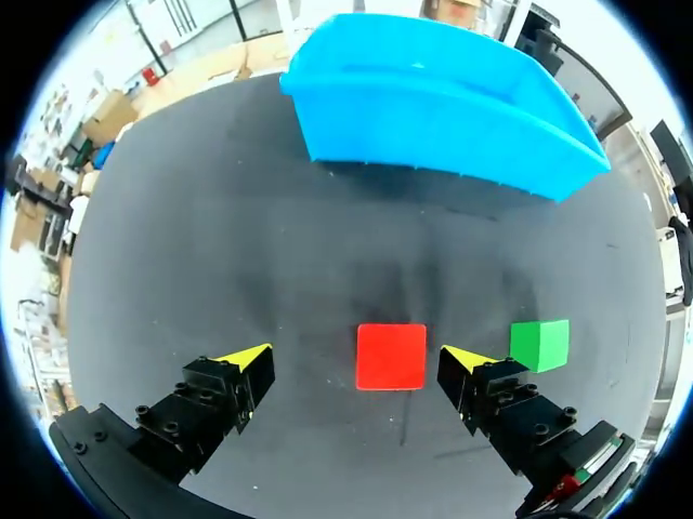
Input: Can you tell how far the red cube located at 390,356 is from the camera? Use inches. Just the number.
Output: 3.6
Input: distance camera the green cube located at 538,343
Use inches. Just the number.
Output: 3.6
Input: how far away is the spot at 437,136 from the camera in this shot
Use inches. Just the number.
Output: 4.4
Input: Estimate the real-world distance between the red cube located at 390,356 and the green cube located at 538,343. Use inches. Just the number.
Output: 3.4
